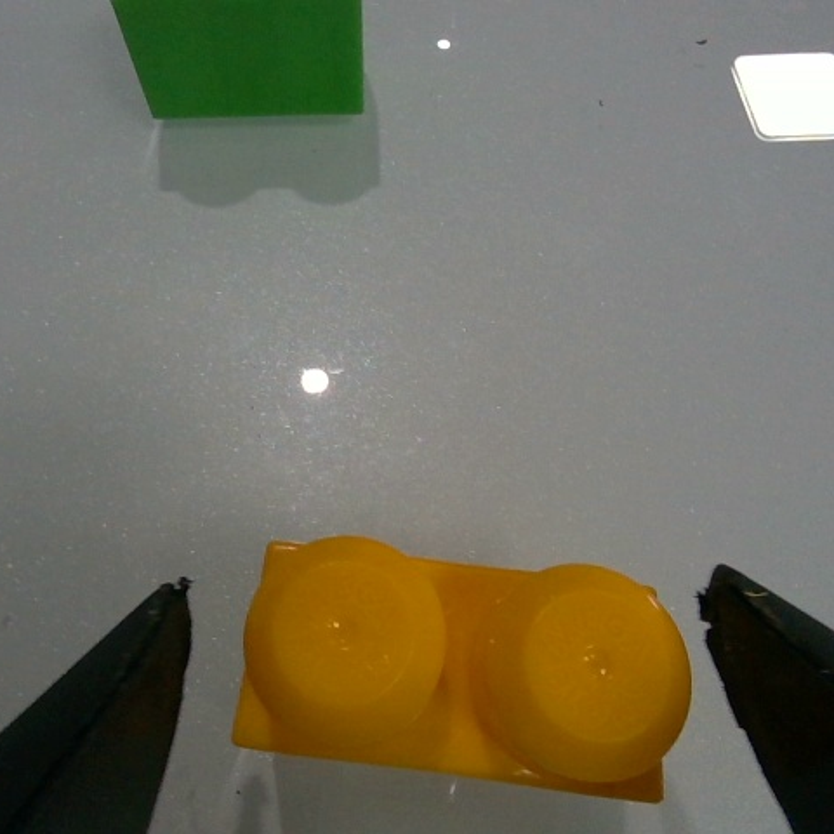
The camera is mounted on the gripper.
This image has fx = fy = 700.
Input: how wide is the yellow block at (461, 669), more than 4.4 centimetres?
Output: no
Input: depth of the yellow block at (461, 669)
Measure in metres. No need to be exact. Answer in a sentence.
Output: Relative to the camera, the yellow block at (461, 669) sits at a depth of 0.10 metres.
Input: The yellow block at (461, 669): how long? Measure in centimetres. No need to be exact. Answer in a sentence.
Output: The overall length of the yellow block at (461, 669) works out to 6 centimetres.
